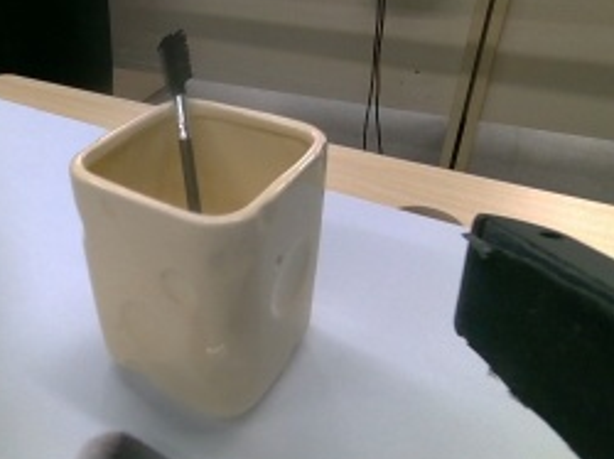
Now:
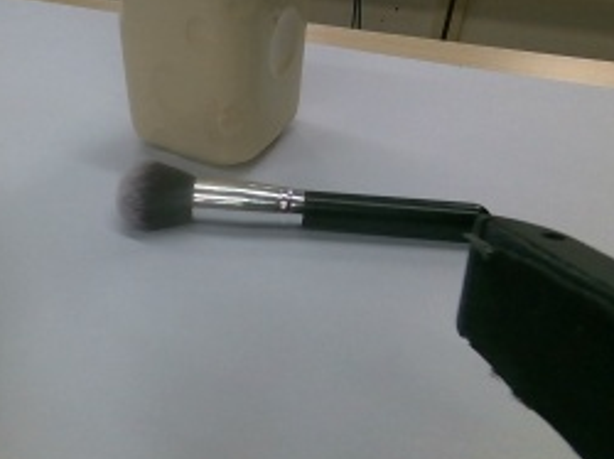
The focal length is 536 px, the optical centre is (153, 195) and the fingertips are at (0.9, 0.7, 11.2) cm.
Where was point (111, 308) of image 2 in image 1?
out of view
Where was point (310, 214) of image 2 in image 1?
out of view
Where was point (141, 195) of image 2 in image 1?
out of view
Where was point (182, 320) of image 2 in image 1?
out of view
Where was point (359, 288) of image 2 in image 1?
out of view
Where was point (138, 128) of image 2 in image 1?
[111, 348]
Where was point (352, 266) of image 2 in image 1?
out of view
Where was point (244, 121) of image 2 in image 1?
[237, 380]
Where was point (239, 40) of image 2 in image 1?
[229, 300]
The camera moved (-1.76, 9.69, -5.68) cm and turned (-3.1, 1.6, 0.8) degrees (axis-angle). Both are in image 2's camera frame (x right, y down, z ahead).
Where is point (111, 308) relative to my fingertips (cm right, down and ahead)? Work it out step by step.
Same point in image 1: out of view, so can't triangulate
Depth by eye ≈ 21.8 cm
Right of the camera = (x − centre x) × depth / focal length = (111 − 153) × 21.8 / 536 = -1.7 cm
Down from the camera = (y − centre y) × depth / focal length = (308 − 195) × 21.8 / 536 = 4.6 cm
From the fingertips = (right, down, depth) − fingertips = (-1.7, 4.6, 21.8) − (0.9, 0.7, 11.2) = (-2.6, 3.9, 10.6) cm
Between the fingers? no
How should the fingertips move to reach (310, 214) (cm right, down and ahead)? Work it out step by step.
Same point in image 1: out of view, so can't triangulate
Depth by eye ≈ 23.8 cm
Right of the camera = (x − centre x) × depth / focal length = (310 − 153) × 23.8 / 536 = 7.0 cm
Down from the camera = (y − centre y) × depth / focal length = (214 − 195) × 23.8 / 536 = 0.8 cm
From the fingertips = (right, down, depth) − fingertips = (7.0, 0.8, 23.8) − (0.9, 0.7, 11.2) = (6.1, 0.1, 12.6) cm
Between the fingers? no
